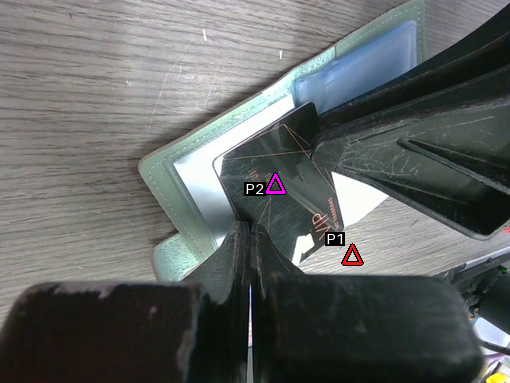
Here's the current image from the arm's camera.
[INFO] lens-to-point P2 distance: 5.8 in
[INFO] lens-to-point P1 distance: 8.6 in
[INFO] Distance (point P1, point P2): 4.1 in
